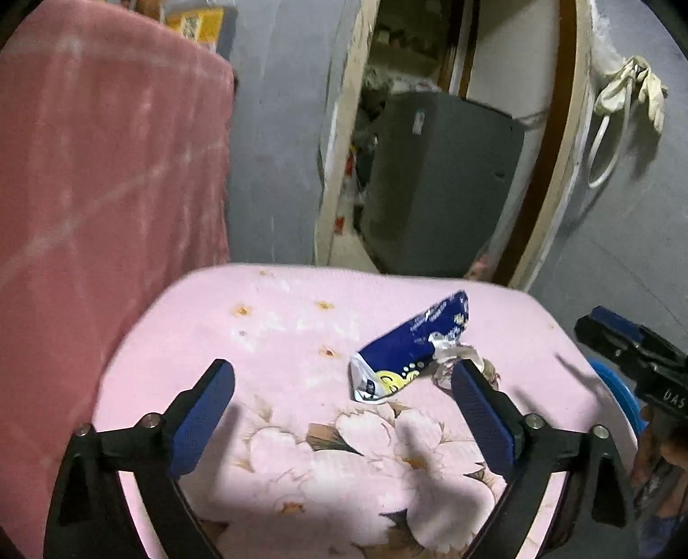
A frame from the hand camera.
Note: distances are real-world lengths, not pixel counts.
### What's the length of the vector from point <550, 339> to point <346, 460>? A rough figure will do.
Estimated: 27 cm.

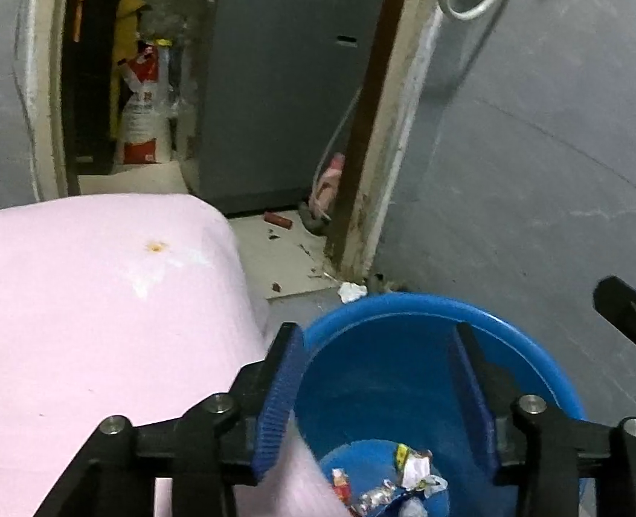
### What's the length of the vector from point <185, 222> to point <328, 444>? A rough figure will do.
Estimated: 36 cm.

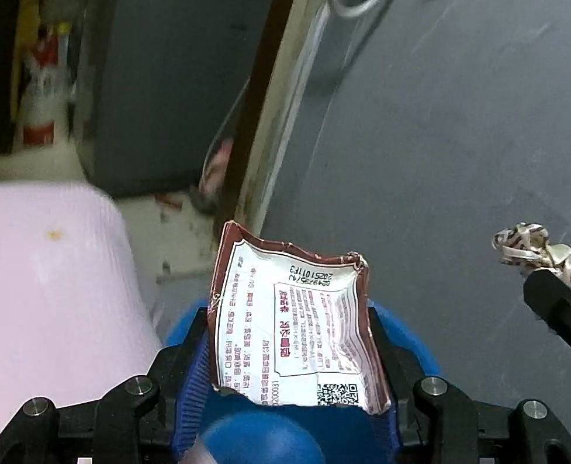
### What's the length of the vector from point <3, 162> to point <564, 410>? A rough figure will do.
Estimated: 186 cm.

